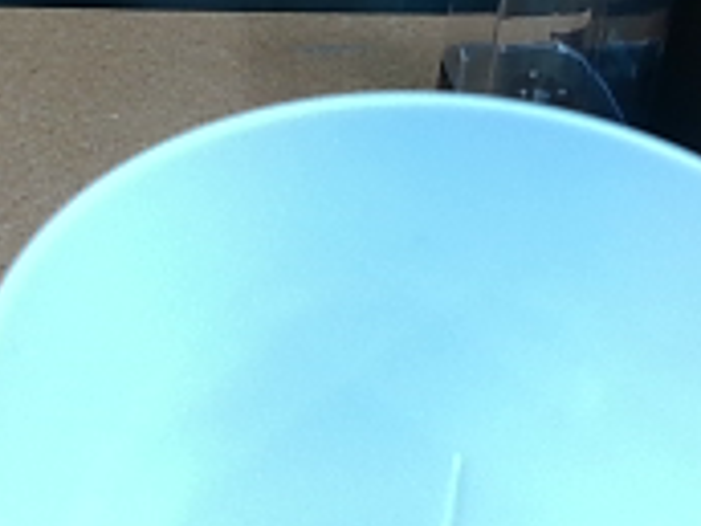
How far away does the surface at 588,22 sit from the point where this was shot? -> ~0.504 meters
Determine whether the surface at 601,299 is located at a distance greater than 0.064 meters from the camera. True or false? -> true
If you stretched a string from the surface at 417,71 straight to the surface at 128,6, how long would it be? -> ~0.176 meters
